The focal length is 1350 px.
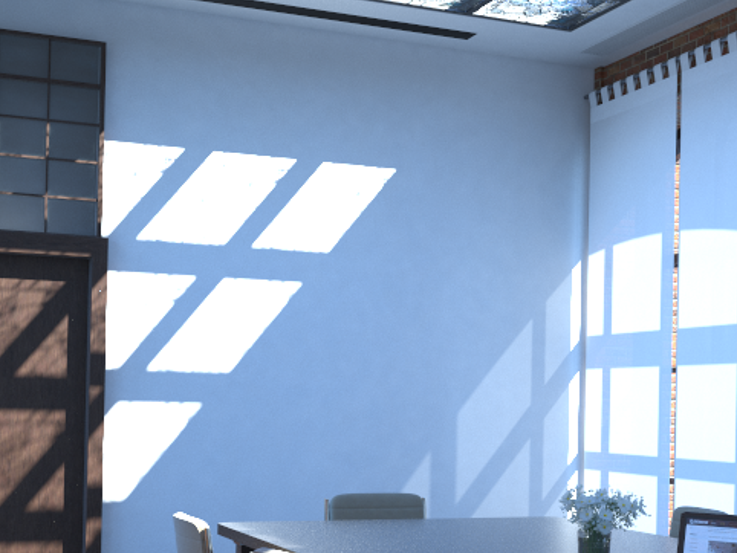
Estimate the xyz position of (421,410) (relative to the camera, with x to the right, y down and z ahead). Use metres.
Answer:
(0.38, 0.97, 9.77)

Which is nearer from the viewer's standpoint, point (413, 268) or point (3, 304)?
point (3, 304)

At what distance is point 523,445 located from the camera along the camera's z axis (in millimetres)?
10011

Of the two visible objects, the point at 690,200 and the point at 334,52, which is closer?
the point at 690,200

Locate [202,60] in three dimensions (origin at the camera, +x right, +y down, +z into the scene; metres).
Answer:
(-1.10, -1.44, 9.45)

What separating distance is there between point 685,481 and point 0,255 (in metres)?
4.66

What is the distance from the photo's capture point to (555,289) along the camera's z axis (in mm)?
10199

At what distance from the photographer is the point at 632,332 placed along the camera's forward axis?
31.2 feet

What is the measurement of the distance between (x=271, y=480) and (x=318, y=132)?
2451mm

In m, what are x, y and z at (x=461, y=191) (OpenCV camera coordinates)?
(0.68, -0.62, 10.00)

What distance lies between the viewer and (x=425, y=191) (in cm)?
992

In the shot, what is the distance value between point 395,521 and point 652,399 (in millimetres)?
3179

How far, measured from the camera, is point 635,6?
29.0ft

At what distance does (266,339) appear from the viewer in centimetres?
943

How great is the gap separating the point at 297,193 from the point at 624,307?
8.04ft

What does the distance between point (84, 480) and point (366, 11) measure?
360 centimetres

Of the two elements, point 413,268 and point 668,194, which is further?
point 413,268

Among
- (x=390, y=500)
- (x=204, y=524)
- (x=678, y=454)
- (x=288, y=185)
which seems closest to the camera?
(x=204, y=524)

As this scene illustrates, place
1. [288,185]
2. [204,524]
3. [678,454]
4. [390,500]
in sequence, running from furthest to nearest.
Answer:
[288,185] > [678,454] > [390,500] > [204,524]

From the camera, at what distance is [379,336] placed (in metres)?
9.71

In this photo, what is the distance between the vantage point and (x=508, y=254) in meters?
10.1

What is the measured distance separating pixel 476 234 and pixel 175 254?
2.21 meters

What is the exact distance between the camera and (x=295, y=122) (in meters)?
9.63
